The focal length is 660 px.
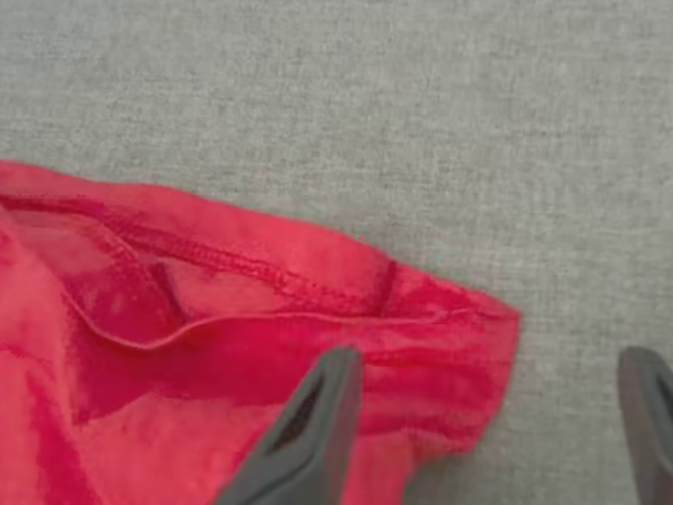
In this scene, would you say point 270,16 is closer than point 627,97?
No

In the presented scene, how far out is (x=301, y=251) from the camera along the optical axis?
0.16 meters

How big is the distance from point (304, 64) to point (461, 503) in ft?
0.42

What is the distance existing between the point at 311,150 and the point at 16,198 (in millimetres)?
79

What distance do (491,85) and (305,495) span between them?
128mm

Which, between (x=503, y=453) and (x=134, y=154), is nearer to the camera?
(x=503, y=453)

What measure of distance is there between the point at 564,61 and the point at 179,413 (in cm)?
12.9

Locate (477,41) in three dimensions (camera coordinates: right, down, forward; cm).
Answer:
(3.9, -5.8, 18.1)

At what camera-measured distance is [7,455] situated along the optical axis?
16.5 centimetres

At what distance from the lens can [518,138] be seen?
0.16 metres

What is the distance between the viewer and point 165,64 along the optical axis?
8.32 inches

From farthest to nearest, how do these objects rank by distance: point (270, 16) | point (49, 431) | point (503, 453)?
point (270, 16) → point (49, 431) → point (503, 453)

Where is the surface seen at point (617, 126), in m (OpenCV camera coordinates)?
(0.070, -0.032, 0.157)

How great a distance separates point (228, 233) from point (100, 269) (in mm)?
31

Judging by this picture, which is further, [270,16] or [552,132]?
[270,16]

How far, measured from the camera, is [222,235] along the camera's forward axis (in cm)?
17.2

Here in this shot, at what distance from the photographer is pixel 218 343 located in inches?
6.21

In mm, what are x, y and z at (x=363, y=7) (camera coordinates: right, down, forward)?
(9, -70, 198)

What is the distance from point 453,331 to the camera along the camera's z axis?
0.14 meters

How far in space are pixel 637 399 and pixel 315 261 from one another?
0.289 ft

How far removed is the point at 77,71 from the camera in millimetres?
221

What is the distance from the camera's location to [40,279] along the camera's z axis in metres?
0.17

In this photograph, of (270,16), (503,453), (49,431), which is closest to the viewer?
(503,453)
